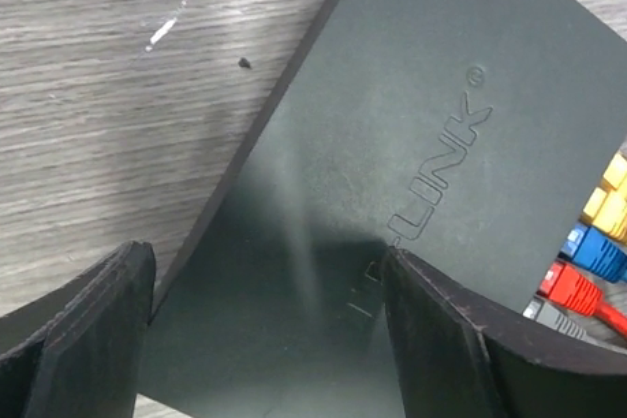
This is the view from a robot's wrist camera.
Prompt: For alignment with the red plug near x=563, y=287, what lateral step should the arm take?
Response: Roughly 10.3 cm right.

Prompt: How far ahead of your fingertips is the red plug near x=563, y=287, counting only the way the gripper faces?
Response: 1.3 cm ahead.

